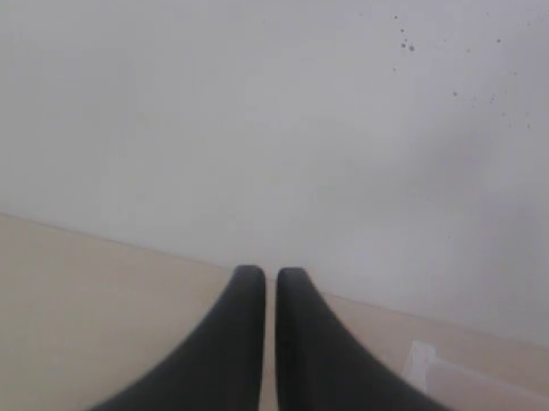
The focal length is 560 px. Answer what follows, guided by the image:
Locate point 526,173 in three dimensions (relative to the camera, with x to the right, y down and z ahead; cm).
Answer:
(29.0, -3.7, 64.1)

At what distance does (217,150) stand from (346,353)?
2.005ft

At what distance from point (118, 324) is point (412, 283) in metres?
0.363

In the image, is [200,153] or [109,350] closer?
[109,350]

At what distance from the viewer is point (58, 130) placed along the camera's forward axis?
705 millimetres

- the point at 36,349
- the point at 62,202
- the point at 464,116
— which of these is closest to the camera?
the point at 36,349

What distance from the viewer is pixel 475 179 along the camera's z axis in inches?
25.82

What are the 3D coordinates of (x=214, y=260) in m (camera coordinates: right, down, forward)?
(-0.078, 0.072, 0.734)

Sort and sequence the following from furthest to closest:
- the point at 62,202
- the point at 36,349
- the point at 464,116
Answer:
1. the point at 62,202
2. the point at 464,116
3. the point at 36,349

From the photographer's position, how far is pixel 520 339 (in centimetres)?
71.7

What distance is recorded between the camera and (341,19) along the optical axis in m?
0.613

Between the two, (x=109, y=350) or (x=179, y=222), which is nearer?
(x=109, y=350)

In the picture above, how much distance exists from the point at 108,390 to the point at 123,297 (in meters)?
0.156

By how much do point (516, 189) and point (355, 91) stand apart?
0.721 feet

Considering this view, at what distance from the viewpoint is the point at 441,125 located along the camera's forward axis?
639 millimetres

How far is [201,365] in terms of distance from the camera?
80 mm

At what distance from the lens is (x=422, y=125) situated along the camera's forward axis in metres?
0.642

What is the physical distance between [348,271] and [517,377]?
0.221 meters

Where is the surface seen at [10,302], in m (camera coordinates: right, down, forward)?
(-0.257, 0.095, 0.558)

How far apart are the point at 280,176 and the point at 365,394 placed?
617 millimetres

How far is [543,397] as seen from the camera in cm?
48.1

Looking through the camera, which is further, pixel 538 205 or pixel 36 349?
pixel 538 205

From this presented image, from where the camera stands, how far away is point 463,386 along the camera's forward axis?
1.603 feet
